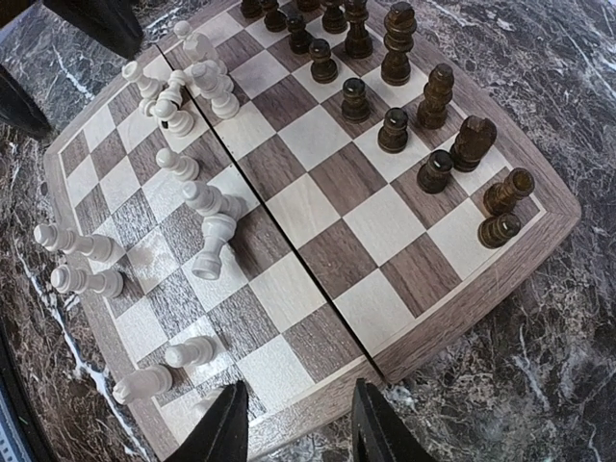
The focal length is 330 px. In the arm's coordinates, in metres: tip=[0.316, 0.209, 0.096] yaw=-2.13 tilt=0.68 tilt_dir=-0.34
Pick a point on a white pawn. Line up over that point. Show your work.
White pawn: at (141, 384)
Going straight down, the gripper lands at: (322, 365)
Gap right in the picture ≈ -0.087 m
Gap up in the picture ≈ -0.013 m
Picture right, in the arm's axes = (cos(yaw), sin(yaw)) = (cos(-2.13), sin(-2.13)) = (-0.531, -0.848)
Picture up, in the arm's axes = (-sin(yaw), cos(yaw)) = (0.848, -0.531)
Move = gap right · picture right + gap up · picture up = -0.087 · (-0.531, -0.848) + (-0.013) · (0.848, -0.531) = (0.035, 0.081) m
Goal = tip + move = (0.316, 0.209) + (0.035, 0.081) = (0.351, 0.290) m
Length of the move = √(0.035² + 0.081²) = 0.088 m
Already lined up (within 0.02 m)? 0.088 ≥ 0.02, so no
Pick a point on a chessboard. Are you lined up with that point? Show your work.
Chessboard: at (356, 271)
Going straight down, the gripper lands at: (322, 365)
Gap right in the picture ≈ 0.017 m
Gap up in the picture ≈ 0.046 m
Picture right, in the arm's axes = (cos(yaw), sin(yaw)) = (cos(-2.13), sin(-2.13)) = (-0.531, -0.848)
Picture up, in the arm's axes = (-sin(yaw), cos(yaw)) = (0.848, -0.531)
Move = gap right · picture right + gap up · picture up = 0.017 · (-0.531, -0.848) + 0.046 · (0.848, -0.531) = (0.030, -0.039) m
Goal = tip + move = (0.316, 0.209) + (0.030, -0.039) = (0.346, 0.170) m
Length of the move = √(0.030² + (-0.039)²) = 0.049 m
Lined up (within 0.02 m)? 0.049 ≥ 0.02, so no
